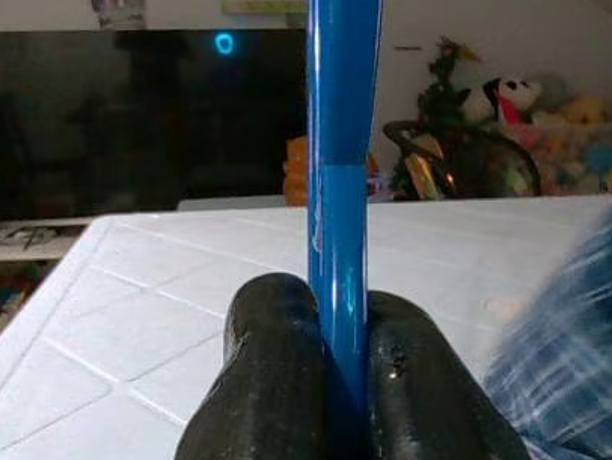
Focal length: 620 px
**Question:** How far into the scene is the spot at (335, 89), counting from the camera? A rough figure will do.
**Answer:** Depth: 3 inches.

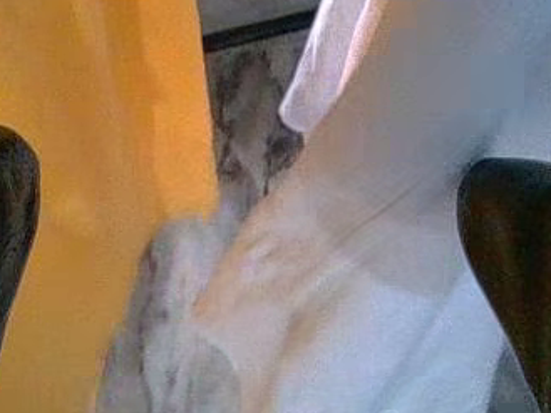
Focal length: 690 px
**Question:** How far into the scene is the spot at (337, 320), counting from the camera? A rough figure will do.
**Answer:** Depth: 5 inches.

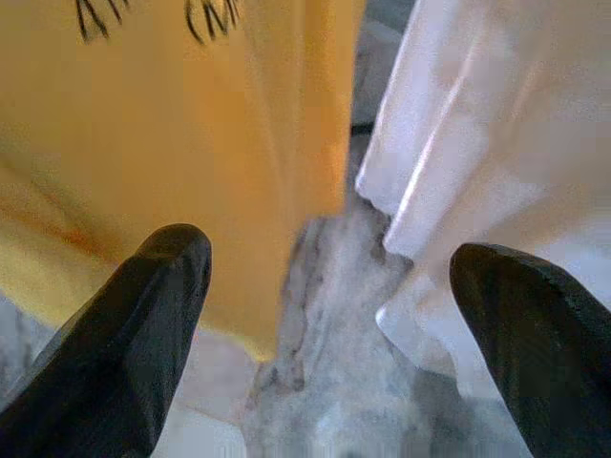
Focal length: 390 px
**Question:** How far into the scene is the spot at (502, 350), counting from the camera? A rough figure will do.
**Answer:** Depth: 3 inches.

